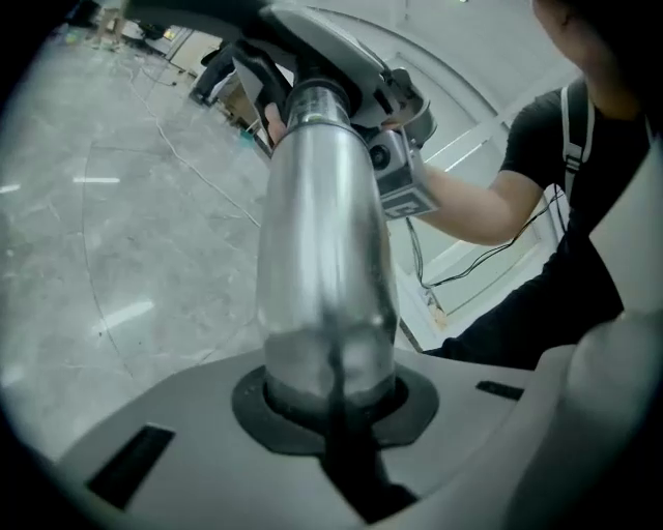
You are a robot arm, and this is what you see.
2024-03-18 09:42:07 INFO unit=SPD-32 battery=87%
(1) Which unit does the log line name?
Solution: The log line names the unit SPD-32.
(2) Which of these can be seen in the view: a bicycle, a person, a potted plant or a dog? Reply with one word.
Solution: Person
(3) How long would a straight line from pixel 231,221 to pixel 191,275 be? [millimeters] A rough figure will do. Tell me briefly.
Solution: About 343 millimetres apart.
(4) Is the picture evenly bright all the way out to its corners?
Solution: No, the corners fade to black, as with a fisheye lens.
(5) how far away is pixel 191,275 from the camera in this shot
[millimeters] A rough figure will do. Answer in a sentence.
Solution: The depth is 352 millimetres.
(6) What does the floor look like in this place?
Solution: It is a shiny, pale grey floor with a marble-like pattern.
